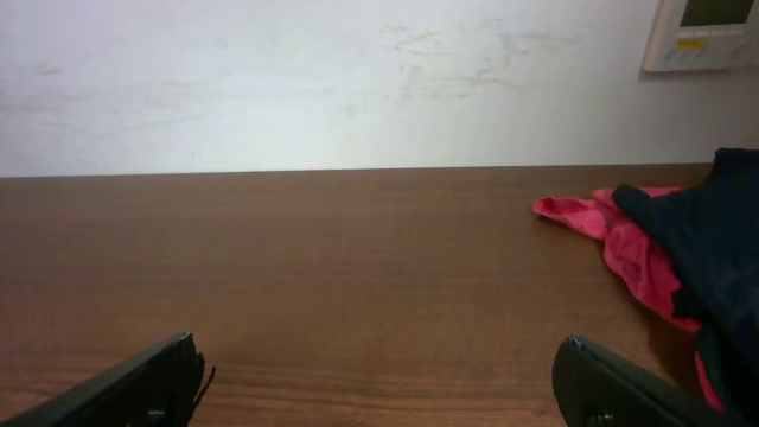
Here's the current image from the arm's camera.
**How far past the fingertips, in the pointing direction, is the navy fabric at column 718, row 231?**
216 millimeters

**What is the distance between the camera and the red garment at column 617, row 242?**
388 millimeters

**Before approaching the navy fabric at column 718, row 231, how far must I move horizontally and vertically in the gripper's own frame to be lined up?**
right by 287 millimeters, down by 78 millimeters

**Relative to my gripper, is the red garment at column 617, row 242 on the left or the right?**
right

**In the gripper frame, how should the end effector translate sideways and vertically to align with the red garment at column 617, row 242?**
right by 243 millimeters, down by 118 millimeters

